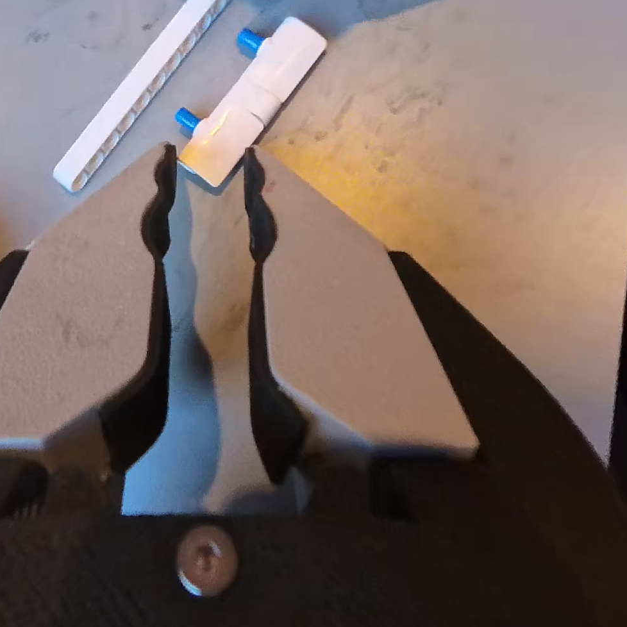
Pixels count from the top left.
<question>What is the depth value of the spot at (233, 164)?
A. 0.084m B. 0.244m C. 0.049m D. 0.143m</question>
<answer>D. 0.143m</answer>
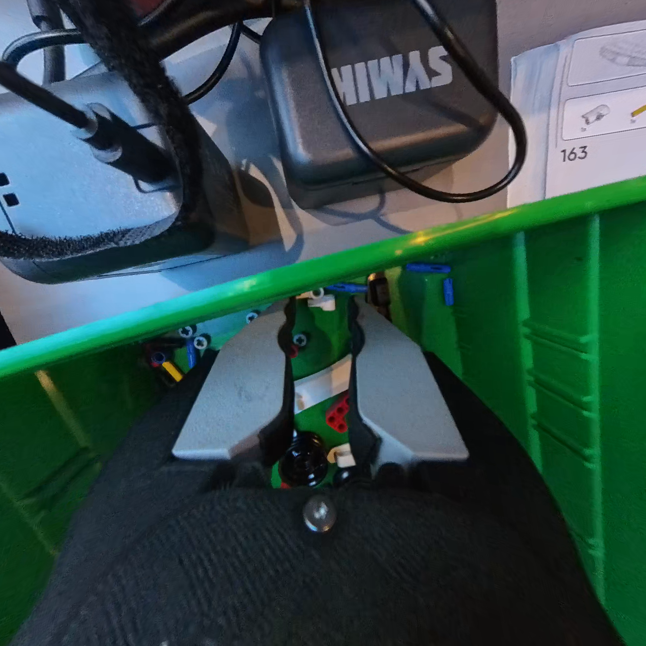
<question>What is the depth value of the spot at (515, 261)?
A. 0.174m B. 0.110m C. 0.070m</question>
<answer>B. 0.110m</answer>
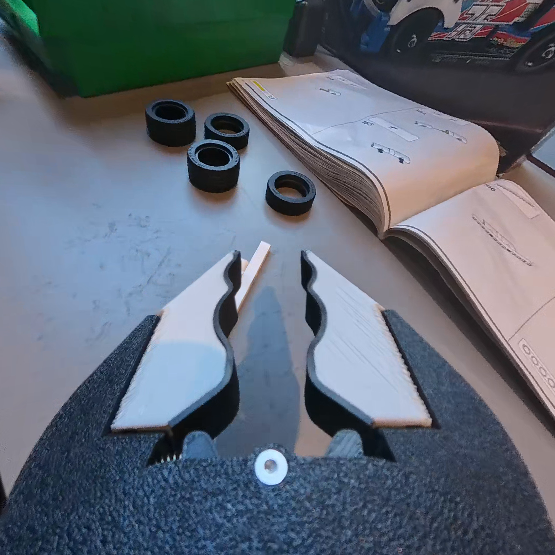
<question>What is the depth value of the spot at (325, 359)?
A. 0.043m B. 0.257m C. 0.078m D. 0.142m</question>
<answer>C. 0.078m</answer>
